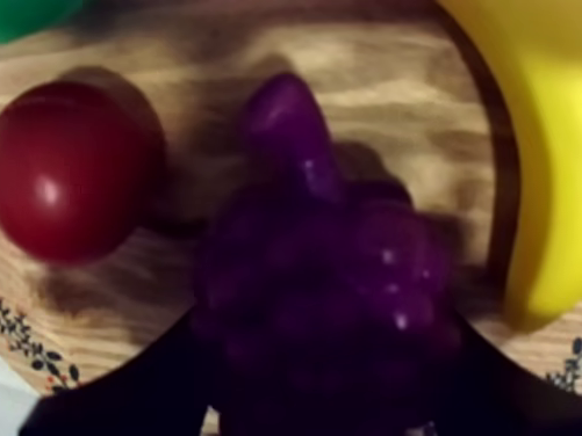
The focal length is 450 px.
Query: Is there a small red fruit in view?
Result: Yes
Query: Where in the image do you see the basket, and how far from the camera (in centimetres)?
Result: I can't tell, because I don't see any basket.
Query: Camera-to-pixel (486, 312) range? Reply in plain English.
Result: The depth is 13.7 cm.
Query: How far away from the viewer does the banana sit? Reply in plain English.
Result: Depth: 8.8 cm.
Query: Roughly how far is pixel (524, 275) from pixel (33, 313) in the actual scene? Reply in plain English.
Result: Estimated: 16.8 cm.
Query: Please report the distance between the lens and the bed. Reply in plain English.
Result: I don't see the bed anywhere in the frame.
